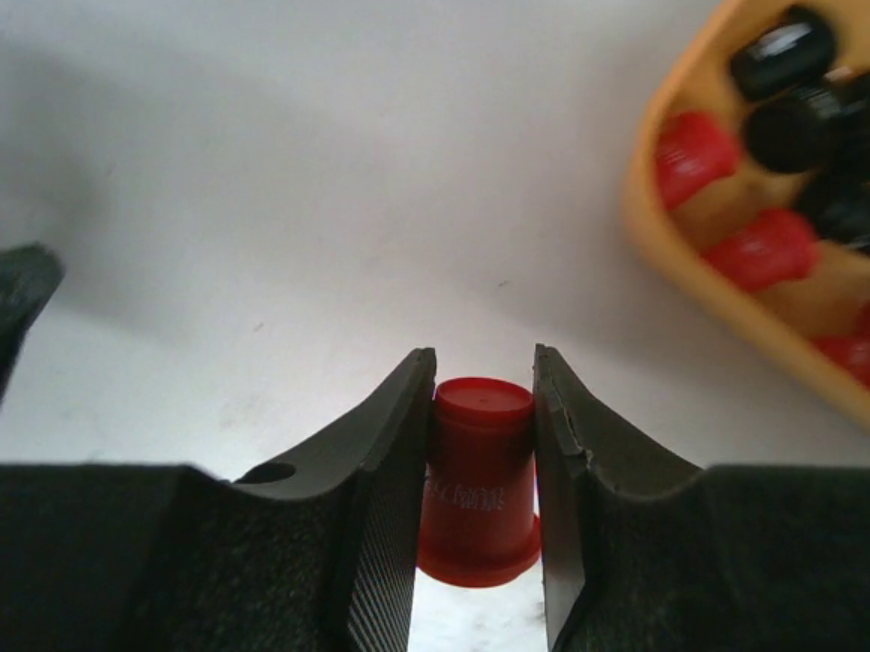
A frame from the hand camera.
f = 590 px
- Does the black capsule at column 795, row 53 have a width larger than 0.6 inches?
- Yes
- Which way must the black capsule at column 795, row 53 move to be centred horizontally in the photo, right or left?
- Left
